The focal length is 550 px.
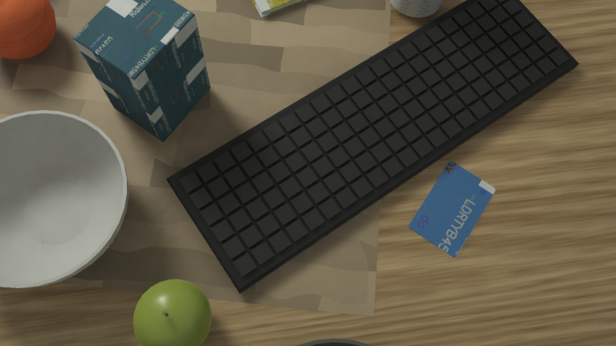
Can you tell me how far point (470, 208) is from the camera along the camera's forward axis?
1.809ft

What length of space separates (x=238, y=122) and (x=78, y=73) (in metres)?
0.176

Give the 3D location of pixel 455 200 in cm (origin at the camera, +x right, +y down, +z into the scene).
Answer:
(14.6, 2.7, 55.3)

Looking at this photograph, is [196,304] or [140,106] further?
[140,106]

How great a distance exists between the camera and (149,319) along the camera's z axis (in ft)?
1.451

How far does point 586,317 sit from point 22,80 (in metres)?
0.604

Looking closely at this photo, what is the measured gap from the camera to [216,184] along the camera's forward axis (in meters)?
0.526

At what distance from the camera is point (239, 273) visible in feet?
1.647

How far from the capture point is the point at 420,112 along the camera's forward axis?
56.5 cm

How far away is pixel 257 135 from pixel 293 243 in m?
0.113

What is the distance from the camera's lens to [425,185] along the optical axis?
55.7 centimetres

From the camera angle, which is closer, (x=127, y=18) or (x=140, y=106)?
(x=127, y=18)

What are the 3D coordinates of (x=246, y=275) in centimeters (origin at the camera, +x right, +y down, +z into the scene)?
(-5.5, 9.3, 50.2)

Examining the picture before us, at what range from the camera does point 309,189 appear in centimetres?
53.0

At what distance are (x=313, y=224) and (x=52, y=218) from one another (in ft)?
0.804

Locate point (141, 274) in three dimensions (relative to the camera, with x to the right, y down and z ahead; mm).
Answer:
(-153, 94, 510)

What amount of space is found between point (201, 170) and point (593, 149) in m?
0.405

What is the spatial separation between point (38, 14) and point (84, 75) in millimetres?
72

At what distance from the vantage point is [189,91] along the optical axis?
53.8 centimetres

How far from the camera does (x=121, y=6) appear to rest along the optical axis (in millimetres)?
457
